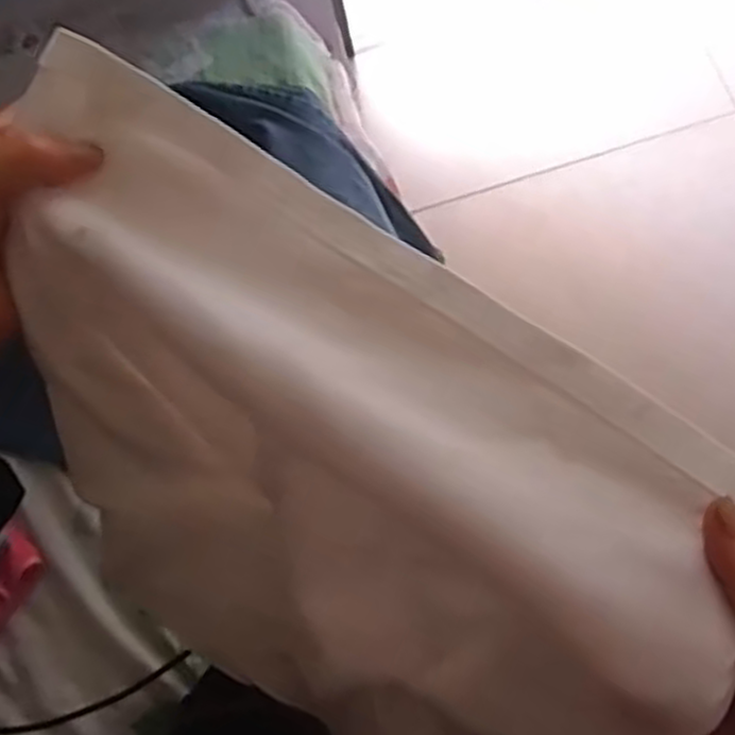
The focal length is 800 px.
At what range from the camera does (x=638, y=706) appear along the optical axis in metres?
0.294

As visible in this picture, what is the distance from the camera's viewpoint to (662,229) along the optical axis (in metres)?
1.163

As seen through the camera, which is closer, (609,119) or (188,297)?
(188,297)

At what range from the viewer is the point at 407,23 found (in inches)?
54.01

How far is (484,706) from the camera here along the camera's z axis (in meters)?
0.390

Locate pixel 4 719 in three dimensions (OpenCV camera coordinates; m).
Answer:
(-0.274, 0.267, 0.652)

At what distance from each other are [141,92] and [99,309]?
0.331ft

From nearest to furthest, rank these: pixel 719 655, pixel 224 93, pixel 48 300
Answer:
pixel 719 655 < pixel 48 300 < pixel 224 93

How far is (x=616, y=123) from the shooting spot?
1.276 metres

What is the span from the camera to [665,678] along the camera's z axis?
283mm

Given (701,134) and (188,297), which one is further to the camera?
(701,134)

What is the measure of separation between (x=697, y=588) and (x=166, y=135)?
0.279 metres

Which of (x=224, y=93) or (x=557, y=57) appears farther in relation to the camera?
(x=557, y=57)

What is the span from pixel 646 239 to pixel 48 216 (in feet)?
3.199

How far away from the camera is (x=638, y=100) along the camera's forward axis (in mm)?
1294

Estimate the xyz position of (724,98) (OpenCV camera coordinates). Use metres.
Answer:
(0.585, -0.441, 1.249)

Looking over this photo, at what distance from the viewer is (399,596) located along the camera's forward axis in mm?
412

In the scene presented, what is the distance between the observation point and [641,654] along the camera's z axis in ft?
0.943

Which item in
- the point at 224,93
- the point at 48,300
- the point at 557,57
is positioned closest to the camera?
the point at 48,300

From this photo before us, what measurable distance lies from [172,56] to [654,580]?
0.705 metres

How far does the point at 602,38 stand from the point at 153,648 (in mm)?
1206

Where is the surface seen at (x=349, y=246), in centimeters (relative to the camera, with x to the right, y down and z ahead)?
(-0.7, -5.1, 34.1)

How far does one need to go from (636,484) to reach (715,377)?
2.991 feet
